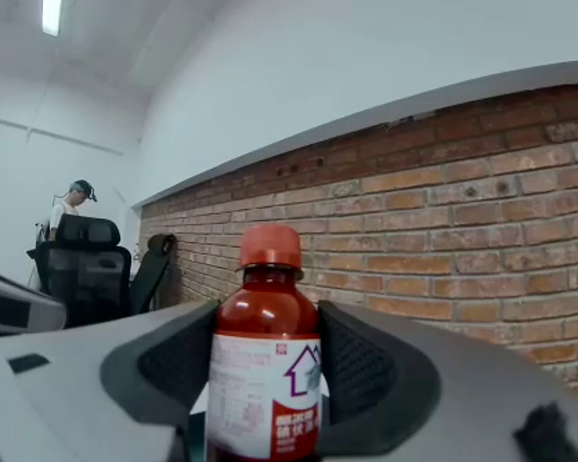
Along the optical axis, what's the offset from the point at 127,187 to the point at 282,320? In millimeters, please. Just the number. -2189
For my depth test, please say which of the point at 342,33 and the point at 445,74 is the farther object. point at 342,33
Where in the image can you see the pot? Not found
